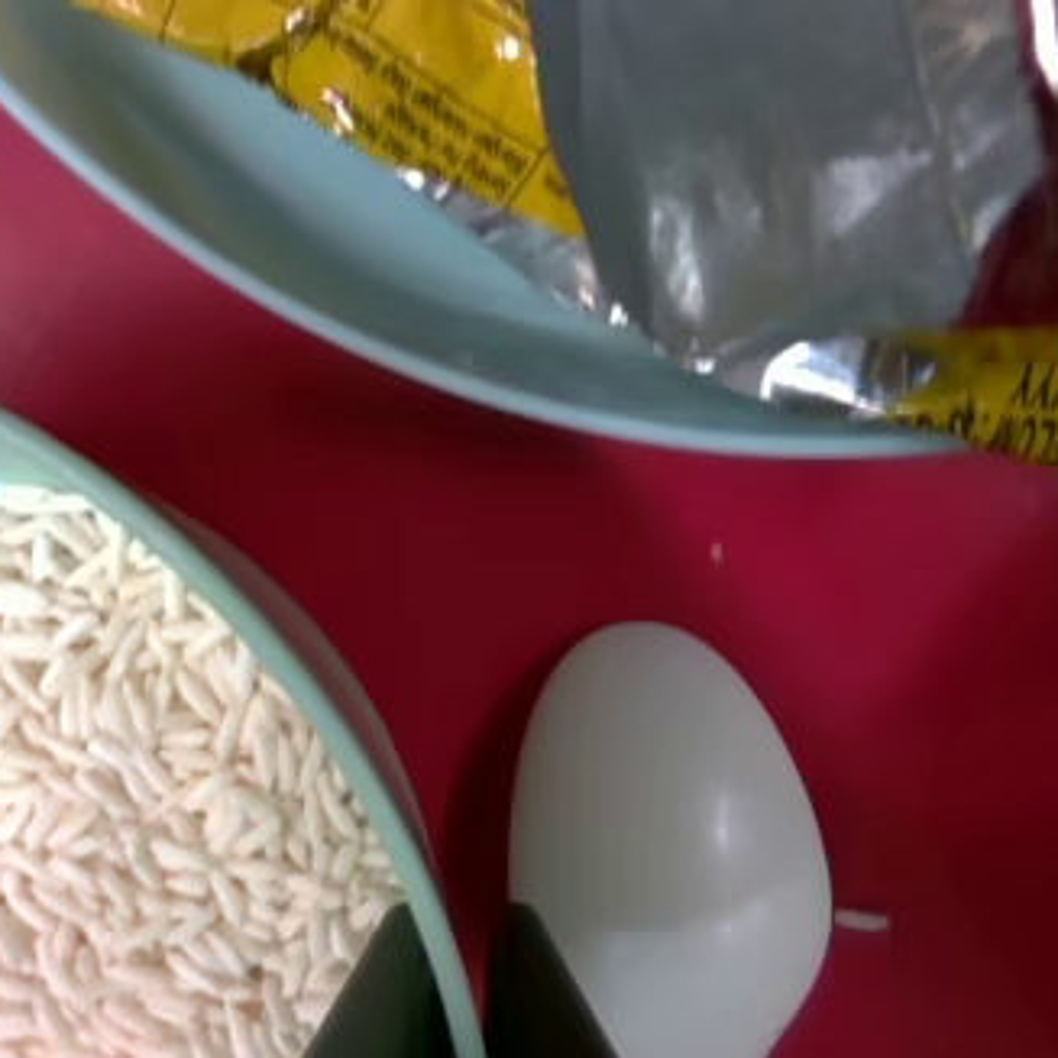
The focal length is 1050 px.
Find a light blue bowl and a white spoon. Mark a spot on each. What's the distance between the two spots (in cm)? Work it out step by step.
Light blue bowl: pixel (260, 195), depth: about 9.5 cm
White spoon: pixel (671, 875), depth: about 10.6 cm
Difference in the image plane: about 7.6 cm
Depth difference = 10.6 - 9.5 = 1.1 cm
Total distance = sqrt(difference in the image plane^2 + depth difference^2) = sqrt(7.6^2 + 1.1^2) = 7.7 cm
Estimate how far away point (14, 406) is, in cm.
10.6
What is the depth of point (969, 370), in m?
0.08
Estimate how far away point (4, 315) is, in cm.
10.4
